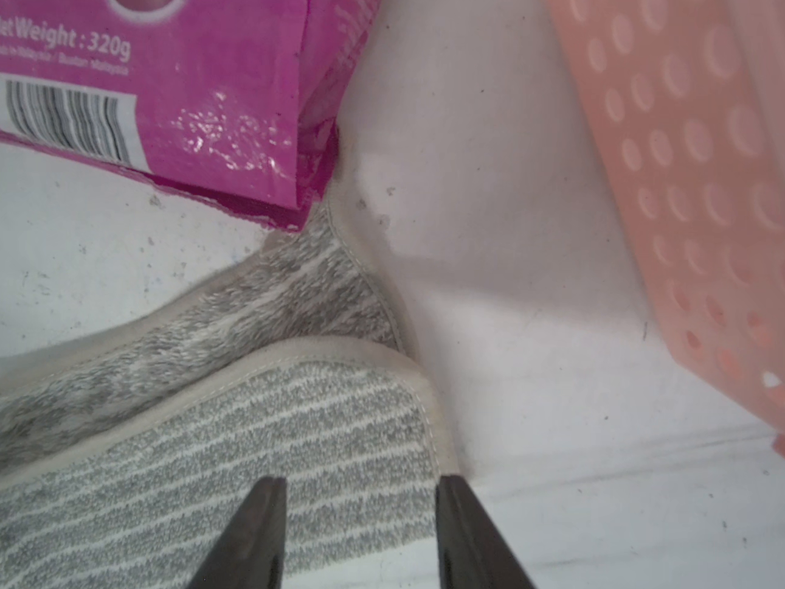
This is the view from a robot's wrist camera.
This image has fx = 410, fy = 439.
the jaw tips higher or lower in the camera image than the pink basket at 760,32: Lower
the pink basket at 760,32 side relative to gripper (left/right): Right
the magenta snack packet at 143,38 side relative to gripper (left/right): Left
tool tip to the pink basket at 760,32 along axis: 1 centimeter
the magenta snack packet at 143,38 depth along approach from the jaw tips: 6 centimeters
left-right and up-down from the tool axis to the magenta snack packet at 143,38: Left 6 centimeters, up 9 centimeters
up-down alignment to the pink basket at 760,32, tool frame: Up 9 centimeters
